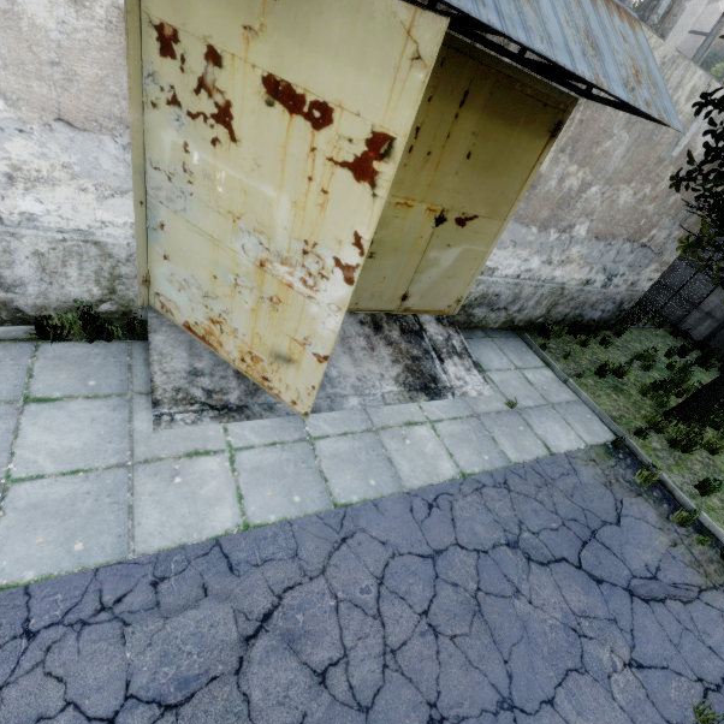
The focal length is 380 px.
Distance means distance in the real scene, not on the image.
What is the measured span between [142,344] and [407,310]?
4.50 metres

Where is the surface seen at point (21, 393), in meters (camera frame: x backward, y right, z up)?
(-4.25, -3.75, -0.35)

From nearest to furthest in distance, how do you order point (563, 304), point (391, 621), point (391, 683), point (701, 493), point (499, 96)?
point (391, 683) → point (391, 621) → point (499, 96) → point (701, 493) → point (563, 304)

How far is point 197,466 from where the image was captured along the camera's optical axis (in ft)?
14.0

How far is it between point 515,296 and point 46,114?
8.06 m

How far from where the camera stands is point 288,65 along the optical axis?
297cm

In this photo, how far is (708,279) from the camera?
12.1m

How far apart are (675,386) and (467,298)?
6.02m

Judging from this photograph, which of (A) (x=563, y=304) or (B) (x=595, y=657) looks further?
(A) (x=563, y=304)

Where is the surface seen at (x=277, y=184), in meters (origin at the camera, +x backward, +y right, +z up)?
(-3.48, -0.76, 1.60)

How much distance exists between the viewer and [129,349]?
17.0ft

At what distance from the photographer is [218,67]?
3279mm

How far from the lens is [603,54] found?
13.5 ft

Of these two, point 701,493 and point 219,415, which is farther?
point 701,493

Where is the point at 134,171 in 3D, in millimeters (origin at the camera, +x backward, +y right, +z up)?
(-4219, -2489, 2078)

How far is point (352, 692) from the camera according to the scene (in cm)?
322

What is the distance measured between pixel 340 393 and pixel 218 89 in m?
3.84

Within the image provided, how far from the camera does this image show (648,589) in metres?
4.92

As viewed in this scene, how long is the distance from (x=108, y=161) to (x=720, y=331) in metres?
16.9

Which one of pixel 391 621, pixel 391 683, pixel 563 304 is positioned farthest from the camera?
pixel 563 304

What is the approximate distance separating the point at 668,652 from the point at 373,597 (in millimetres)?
3579

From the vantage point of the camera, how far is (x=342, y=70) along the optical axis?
2.79m

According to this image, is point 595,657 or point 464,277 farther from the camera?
point 464,277
